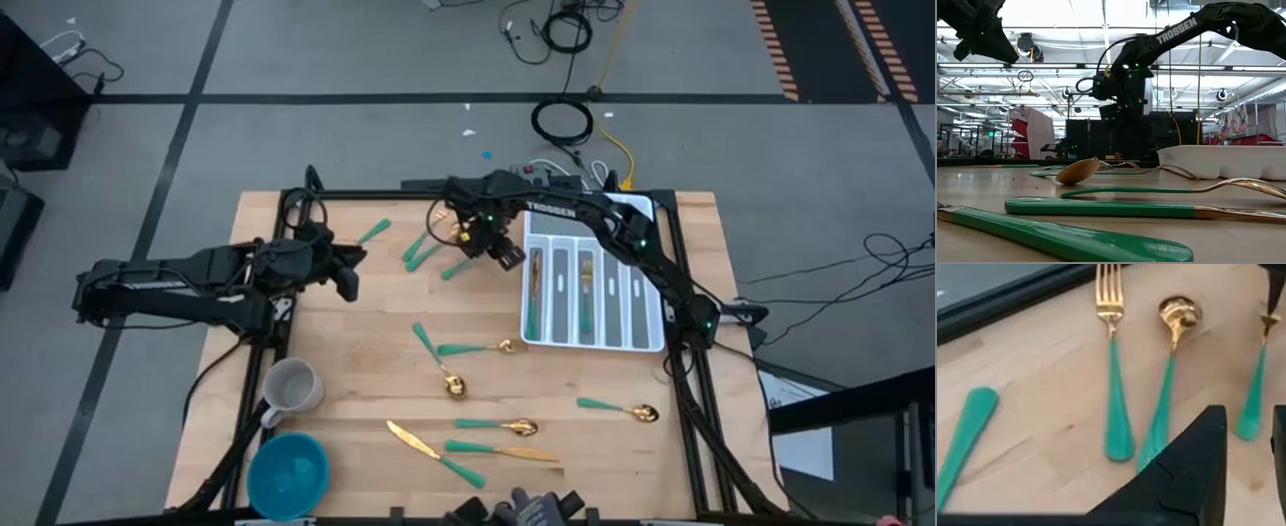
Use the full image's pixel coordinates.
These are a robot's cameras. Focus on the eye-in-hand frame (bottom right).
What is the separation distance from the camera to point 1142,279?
449 millimetres

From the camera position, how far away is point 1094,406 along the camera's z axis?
36.9 cm

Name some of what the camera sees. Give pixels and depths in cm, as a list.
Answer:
- spoon (1168, 364): 38.9 cm
- fork (1256, 379): 38.4 cm

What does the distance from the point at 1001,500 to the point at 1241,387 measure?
0.684ft

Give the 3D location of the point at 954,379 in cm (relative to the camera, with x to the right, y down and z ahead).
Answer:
(-11.9, -1.4, 37.9)

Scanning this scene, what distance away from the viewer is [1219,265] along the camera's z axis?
0.465 meters

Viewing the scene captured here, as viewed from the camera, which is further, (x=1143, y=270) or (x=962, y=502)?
(x=1143, y=270)

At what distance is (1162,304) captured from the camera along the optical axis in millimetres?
421

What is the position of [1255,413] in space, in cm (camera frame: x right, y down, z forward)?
(12.2, 1.6, 36.4)

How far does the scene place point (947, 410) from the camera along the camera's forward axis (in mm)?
365

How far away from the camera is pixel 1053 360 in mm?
392

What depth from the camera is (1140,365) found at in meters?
0.392

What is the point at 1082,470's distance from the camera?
0.339 meters

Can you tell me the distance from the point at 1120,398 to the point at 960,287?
134.9cm

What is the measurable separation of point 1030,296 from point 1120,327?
0.277 ft

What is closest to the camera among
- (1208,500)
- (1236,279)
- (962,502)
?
(1208,500)

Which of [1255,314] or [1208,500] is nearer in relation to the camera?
[1208,500]

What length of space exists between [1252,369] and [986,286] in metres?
1.347
